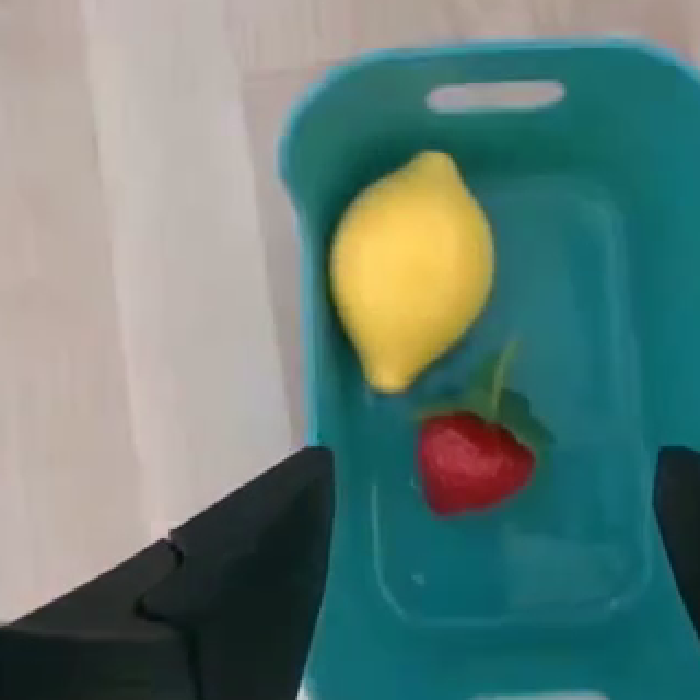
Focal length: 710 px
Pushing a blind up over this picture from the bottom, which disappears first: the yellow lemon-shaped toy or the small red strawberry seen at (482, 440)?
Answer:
the small red strawberry
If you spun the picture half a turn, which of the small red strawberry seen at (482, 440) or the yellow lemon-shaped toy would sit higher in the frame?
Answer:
the small red strawberry
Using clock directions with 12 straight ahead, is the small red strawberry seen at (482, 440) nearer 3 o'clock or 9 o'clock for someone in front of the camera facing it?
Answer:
9 o'clock
